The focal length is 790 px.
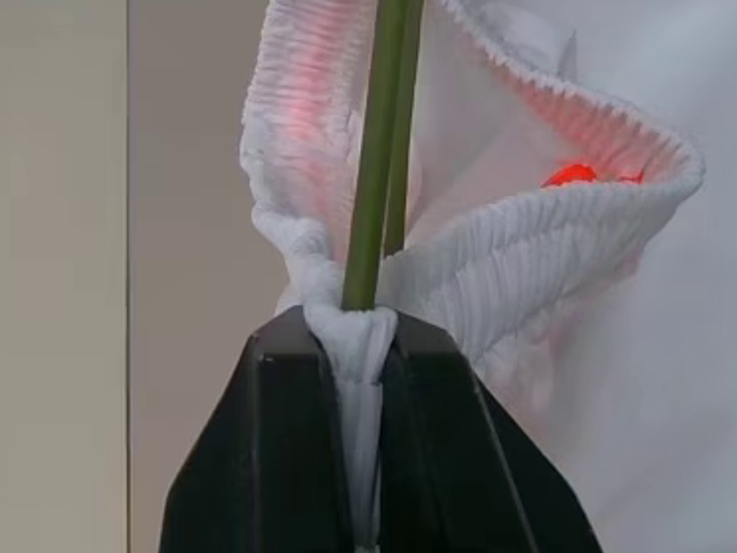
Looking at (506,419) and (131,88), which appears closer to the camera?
(506,419)

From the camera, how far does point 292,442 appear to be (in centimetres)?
6.5

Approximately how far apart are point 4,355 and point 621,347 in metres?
0.272

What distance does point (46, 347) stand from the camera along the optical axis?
1.133 feet

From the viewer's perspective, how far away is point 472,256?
10.3cm

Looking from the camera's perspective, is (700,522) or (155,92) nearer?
(700,522)

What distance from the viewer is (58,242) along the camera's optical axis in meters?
0.377

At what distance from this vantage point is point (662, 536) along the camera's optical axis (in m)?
0.217

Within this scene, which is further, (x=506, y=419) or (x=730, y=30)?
(x=730, y=30)

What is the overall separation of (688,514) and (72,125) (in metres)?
0.353

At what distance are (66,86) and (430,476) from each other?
1.428 feet

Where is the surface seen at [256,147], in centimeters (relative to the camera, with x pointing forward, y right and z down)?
(12.7, -1.9, -2.1)

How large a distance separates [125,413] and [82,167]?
0.153 meters

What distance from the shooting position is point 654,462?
225 millimetres

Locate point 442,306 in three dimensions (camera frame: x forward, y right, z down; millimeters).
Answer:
(101, 9, 4)

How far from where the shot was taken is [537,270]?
11.0 cm

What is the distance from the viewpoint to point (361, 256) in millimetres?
88

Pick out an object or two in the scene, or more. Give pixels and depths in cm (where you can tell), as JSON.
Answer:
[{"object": "gathered waistband", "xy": [502, 242], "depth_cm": 10.6}, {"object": "olive-green wire hanger", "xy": [393, 54]}]
